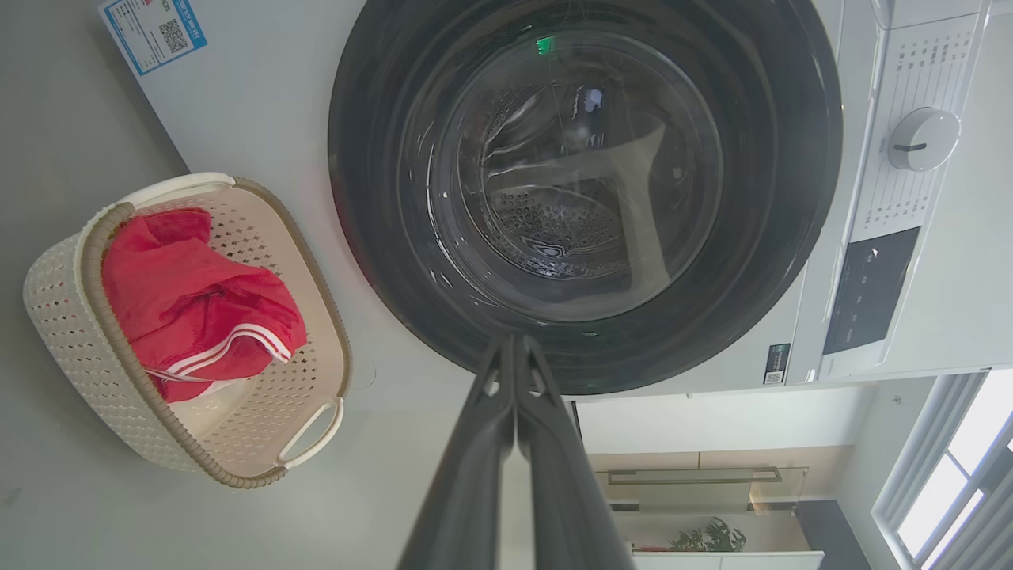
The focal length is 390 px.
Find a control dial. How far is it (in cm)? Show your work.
Pixel: (922, 139)
Endpoints: (918, 171), (930, 108)
Span in the image = sqrt((930 - 918)^2 + (171 - 108)^2) = 64 px
Physical span ≈ 4.4 cm
Depth = focal length * physical span / span in the image = 390 * 4.4 / 64 = 26.8 cm
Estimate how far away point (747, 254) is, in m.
0.308
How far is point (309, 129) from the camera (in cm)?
29.5
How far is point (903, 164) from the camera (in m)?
0.266
